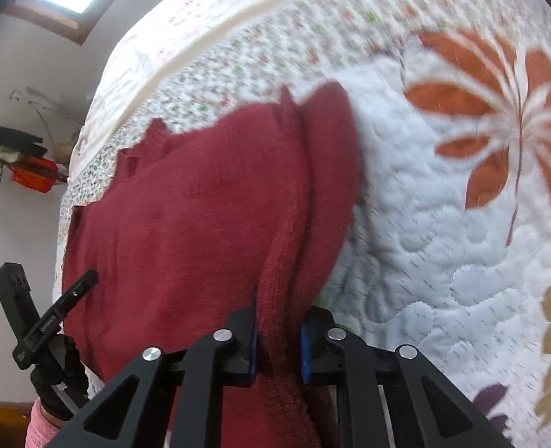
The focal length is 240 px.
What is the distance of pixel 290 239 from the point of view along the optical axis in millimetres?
103

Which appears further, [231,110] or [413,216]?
[231,110]

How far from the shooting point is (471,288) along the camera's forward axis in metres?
0.076

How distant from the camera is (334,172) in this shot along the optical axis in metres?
0.111

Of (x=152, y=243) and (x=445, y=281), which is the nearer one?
(x=445, y=281)

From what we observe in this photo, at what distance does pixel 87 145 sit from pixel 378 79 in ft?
2.610

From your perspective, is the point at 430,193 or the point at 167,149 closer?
the point at 430,193

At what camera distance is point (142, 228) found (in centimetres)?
19.2

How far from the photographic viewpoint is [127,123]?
353mm

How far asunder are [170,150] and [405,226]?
22.2 cm

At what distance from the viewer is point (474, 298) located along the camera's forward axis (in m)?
0.074

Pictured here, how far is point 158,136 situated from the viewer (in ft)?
0.774

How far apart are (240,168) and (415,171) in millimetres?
103

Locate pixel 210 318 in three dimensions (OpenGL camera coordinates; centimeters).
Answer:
(-3.8, -5.4, -12.4)

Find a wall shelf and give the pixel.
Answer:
(18,160)

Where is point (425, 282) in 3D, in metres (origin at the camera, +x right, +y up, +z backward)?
(0.069, -0.027, -0.089)

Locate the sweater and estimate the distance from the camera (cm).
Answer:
(187, 214), 15.3 cm

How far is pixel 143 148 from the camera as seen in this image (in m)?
0.255

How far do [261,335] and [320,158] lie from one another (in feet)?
0.290
